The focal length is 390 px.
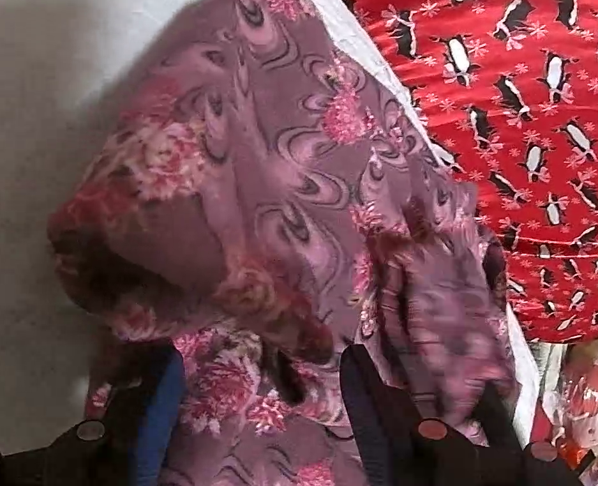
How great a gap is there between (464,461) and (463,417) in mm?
133

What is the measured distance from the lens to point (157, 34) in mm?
138

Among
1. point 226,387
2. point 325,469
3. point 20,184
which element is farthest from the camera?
point 325,469

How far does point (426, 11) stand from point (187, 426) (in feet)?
1.21

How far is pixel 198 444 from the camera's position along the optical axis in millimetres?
110

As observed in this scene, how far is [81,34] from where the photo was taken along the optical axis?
0.11 m

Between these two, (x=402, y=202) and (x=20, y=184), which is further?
(x=402, y=202)

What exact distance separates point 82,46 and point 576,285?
65.3 cm

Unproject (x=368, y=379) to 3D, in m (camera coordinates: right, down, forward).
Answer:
(0.019, 0.036, 0.099)

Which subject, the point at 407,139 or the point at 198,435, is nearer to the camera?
the point at 198,435

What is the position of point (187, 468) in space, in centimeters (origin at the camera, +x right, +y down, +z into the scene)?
(-3.4, 7.1, 10.5)

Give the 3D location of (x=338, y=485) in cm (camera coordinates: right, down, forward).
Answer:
(2.0, 10.8, 15.2)

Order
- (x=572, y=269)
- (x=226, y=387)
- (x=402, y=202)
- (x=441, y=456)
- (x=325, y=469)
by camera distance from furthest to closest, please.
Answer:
(x=572, y=269) → (x=402, y=202) → (x=325, y=469) → (x=226, y=387) → (x=441, y=456)

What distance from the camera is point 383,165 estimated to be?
21.0 centimetres

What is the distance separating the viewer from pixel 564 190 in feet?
1.29

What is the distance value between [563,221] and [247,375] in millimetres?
473

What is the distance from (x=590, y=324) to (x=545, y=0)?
551 mm

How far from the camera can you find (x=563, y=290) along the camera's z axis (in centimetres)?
51.4

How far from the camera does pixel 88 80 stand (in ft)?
0.36

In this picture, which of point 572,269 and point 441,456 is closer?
point 441,456

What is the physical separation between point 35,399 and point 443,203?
261mm

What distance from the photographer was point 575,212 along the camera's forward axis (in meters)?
0.41

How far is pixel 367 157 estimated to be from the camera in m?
0.20
